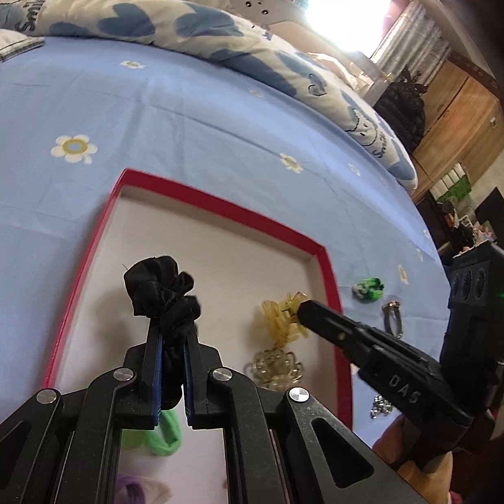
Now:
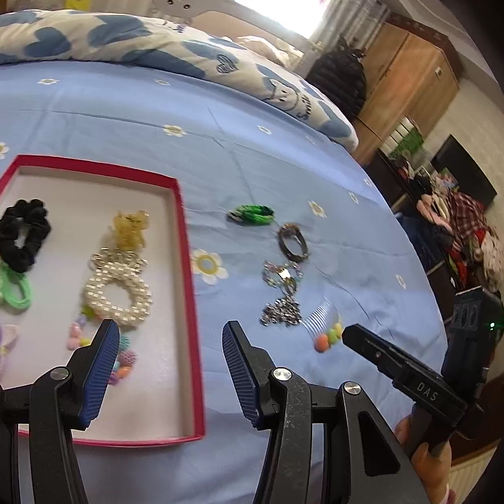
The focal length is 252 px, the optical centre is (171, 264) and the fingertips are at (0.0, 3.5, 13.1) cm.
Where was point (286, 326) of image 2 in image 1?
[384, 416]
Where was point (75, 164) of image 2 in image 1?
[199, 198]
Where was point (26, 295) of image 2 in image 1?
[173, 431]
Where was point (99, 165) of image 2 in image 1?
[231, 206]
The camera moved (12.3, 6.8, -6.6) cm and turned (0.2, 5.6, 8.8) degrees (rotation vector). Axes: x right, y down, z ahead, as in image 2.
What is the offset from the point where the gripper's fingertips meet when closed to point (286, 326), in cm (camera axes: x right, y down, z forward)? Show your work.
In image 1: (384, 416)
Lens distortion: too large to triangulate
Estimated depth ≈ 25.9 cm
Right of the camera ≈ 13.1 cm
Down from the camera ≈ 7.1 cm
From the fingertips = (right, down, depth) − fingertips = (13.1, 7.1, 25.9) − (0.0, 3.5, 13.1) = (13.1, 3.6, 12.8) cm
Between the fingers? no
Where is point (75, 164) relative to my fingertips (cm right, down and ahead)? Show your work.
In image 1: (199, 198)
Lens distortion: too large to triangulate
Estimated depth ≈ 27.6 cm
Right of the camera ≈ -11.8 cm
Down from the camera ≈ -12.2 cm
From the fingertips = (right, down, depth) − fingertips = (-11.8, -12.2, 27.6) − (0.0, 3.5, 13.1) = (-11.8, -15.7, 14.5) cm
Between the fingers? no
